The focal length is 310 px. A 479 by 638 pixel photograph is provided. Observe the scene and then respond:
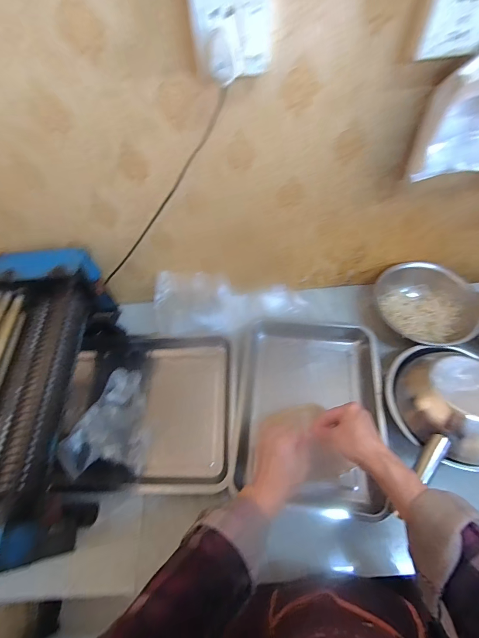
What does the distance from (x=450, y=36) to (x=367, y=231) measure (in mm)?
337

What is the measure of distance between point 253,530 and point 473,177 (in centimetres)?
68.8

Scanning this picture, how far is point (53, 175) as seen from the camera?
0.52 meters

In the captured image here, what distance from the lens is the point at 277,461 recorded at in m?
0.48

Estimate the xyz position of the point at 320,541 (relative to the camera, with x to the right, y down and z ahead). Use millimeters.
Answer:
(145, 399, 555)

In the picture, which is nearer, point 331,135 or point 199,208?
point 331,135

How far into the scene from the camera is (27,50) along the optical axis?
15.17 inches

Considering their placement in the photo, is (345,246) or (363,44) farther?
(345,246)

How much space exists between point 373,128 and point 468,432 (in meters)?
0.54

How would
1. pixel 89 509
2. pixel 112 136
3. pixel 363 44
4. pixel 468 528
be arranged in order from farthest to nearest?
pixel 89 509 → pixel 112 136 → pixel 363 44 → pixel 468 528

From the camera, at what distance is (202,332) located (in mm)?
766

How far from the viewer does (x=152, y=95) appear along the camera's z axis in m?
0.44

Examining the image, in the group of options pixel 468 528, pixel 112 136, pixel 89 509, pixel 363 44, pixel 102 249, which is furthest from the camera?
pixel 102 249

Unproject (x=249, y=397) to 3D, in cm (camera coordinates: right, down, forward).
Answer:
(2.4, 17.6, 69.2)

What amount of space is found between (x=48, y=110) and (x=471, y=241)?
859mm

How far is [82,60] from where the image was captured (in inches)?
15.51

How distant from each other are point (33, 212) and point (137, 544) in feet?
2.13

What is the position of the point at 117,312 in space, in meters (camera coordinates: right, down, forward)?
(-0.308, -0.017, 0.782)

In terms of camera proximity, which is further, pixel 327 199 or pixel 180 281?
pixel 180 281

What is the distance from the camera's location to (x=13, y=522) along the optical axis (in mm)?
393

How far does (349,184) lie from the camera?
0.58 m

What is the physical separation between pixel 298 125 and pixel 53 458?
2.158 ft

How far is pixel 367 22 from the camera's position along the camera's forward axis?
38.3cm
